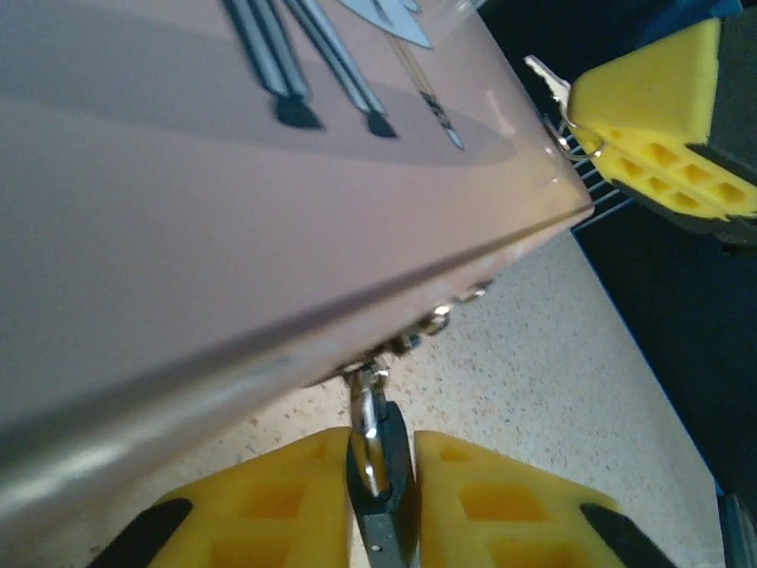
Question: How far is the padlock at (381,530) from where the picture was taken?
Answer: It's roughly 7.1 centimetres from the lens.

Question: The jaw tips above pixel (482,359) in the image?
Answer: No.

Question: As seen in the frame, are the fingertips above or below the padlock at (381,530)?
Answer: In the frame, the fingertips are above the padlock at (381,530).

